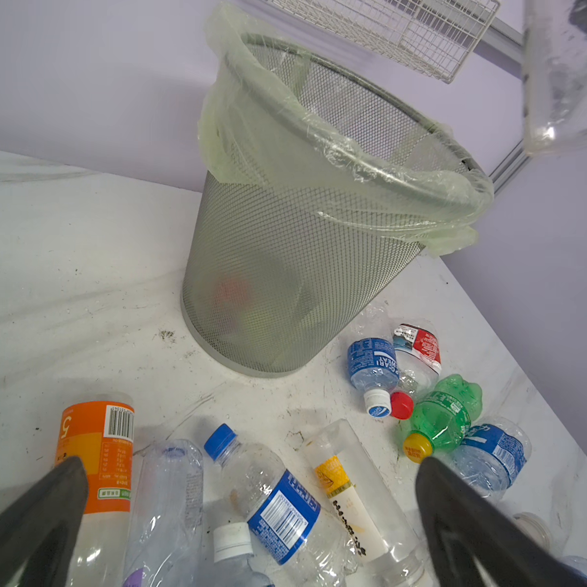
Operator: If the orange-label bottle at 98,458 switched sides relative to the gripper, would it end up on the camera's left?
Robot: No.
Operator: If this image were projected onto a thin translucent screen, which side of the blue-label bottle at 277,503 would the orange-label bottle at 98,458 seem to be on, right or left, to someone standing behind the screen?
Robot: Right.
